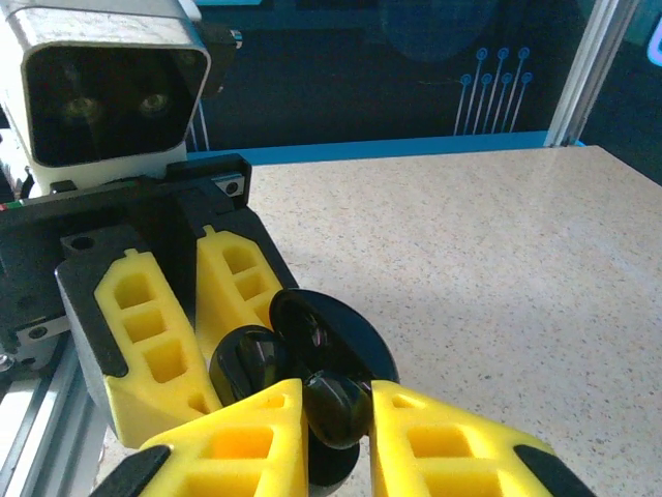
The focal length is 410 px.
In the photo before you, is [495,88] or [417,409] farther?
[495,88]

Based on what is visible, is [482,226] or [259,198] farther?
[259,198]

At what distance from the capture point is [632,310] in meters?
0.40

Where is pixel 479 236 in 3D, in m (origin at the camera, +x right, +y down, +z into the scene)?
(0.175, -0.019, 0.482)

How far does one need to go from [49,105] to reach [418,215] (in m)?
0.46

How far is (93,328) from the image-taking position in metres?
0.11

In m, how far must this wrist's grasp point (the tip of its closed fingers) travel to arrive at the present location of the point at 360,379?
0.01

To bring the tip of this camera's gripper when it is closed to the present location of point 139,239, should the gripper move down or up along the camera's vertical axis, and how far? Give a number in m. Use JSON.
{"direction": "up", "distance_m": 0.039}

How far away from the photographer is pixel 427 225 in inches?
19.55

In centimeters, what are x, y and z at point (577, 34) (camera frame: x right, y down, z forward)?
(40.1, -35.7, 65.6)

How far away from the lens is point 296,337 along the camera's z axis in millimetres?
115

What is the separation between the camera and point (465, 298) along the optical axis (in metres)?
0.40

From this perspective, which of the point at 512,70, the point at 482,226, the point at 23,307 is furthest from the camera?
the point at 512,70

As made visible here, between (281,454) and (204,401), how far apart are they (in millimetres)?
55

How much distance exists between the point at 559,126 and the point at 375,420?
0.82m

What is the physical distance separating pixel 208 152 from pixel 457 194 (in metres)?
0.40

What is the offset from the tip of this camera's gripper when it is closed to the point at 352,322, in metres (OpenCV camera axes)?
(0.004, -0.016, 0.015)

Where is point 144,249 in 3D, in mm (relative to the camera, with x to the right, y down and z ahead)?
(-58, -1, 124)

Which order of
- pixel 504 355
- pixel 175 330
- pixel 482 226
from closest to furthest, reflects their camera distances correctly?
pixel 175 330 → pixel 504 355 → pixel 482 226

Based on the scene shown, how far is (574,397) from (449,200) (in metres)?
0.29

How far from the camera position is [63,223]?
0.12 m

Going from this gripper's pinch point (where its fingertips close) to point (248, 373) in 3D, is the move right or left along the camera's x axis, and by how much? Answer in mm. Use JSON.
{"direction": "left", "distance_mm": 23}

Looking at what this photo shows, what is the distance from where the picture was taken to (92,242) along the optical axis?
12.2 centimetres

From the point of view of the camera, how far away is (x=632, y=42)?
0.62m

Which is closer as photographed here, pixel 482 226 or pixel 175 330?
pixel 175 330

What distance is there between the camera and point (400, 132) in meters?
0.71

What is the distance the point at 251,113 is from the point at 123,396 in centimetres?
59.8
